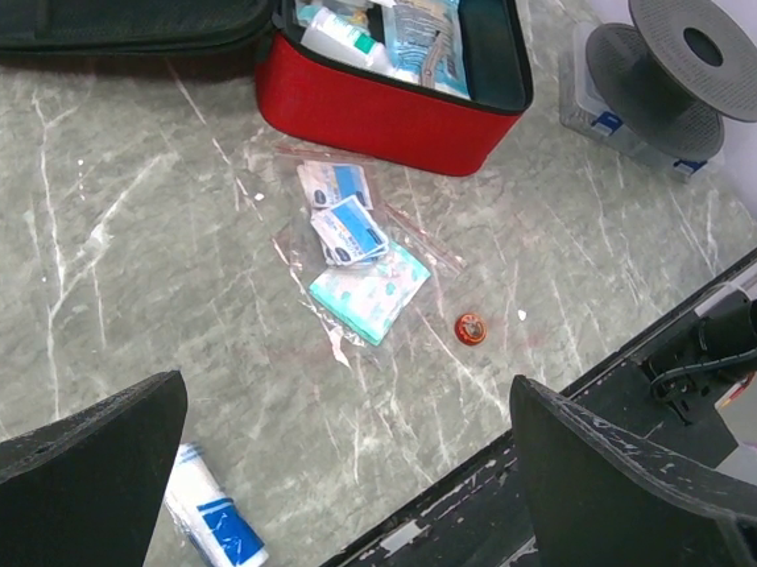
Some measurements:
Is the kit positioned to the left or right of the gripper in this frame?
Left

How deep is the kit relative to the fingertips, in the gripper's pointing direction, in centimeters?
Approx. 33.3 centimetres

